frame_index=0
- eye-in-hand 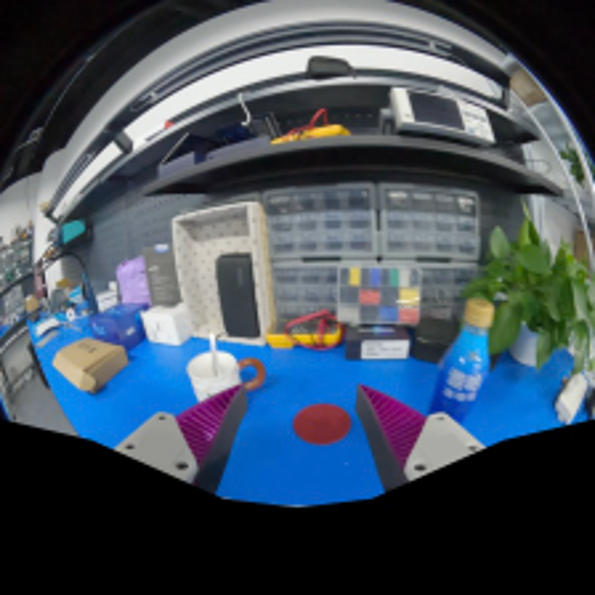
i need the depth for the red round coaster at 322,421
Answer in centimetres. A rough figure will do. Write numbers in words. thirty-two centimetres
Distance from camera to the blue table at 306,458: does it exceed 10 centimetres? yes
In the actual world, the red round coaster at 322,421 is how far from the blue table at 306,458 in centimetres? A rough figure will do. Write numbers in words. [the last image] seven centimetres
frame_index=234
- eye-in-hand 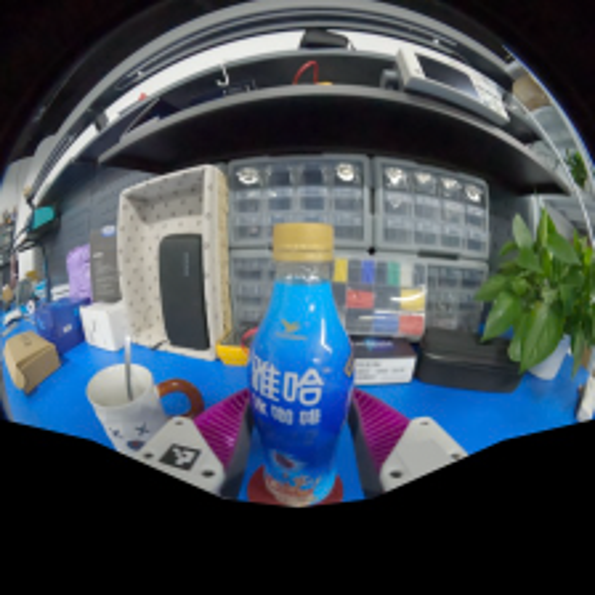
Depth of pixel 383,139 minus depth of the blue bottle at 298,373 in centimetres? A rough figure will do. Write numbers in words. twenty-nine centimetres
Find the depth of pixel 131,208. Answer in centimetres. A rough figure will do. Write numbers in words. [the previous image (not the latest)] eighty-four centimetres
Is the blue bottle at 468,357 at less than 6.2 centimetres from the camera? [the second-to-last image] no
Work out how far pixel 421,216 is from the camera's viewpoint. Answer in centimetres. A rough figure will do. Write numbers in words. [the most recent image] thirty-eight centimetres
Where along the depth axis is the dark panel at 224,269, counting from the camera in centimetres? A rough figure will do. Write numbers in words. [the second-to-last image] fifty-three centimetres
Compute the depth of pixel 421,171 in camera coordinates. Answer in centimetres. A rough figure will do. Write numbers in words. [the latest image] thirty-five centimetres
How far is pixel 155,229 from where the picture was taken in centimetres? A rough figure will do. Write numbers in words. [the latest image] forty-four centimetres
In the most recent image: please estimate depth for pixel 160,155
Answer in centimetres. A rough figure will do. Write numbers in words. forty-one centimetres
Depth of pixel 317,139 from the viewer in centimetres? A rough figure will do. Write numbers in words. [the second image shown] forty-two centimetres
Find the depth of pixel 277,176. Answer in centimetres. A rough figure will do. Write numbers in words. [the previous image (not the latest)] sixty-six centimetres
